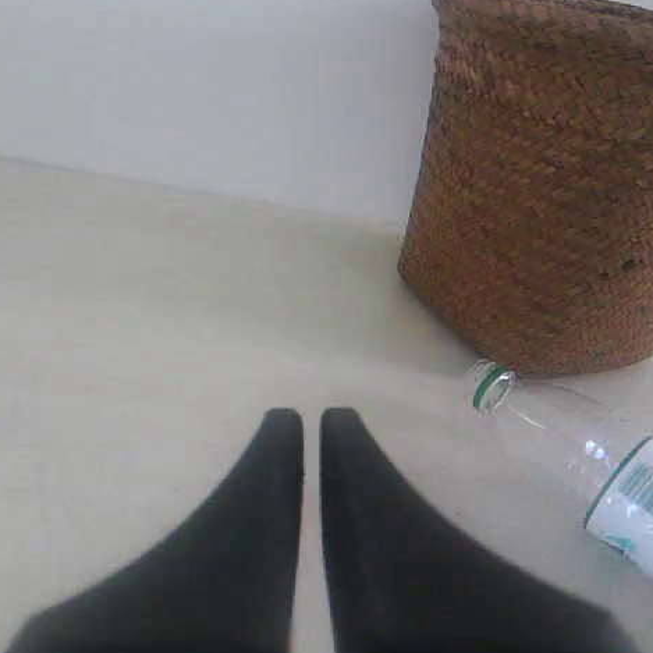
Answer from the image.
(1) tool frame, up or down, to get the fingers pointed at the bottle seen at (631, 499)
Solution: down
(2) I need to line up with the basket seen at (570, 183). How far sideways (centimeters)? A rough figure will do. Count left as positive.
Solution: -15
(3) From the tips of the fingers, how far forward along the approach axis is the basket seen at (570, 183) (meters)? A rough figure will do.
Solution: 0.31
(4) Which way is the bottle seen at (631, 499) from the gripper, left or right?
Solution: right
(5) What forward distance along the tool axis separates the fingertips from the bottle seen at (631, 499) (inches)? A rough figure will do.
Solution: 8
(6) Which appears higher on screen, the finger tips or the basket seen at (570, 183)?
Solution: the basket seen at (570, 183)
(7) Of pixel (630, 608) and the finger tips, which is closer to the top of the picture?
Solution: the finger tips
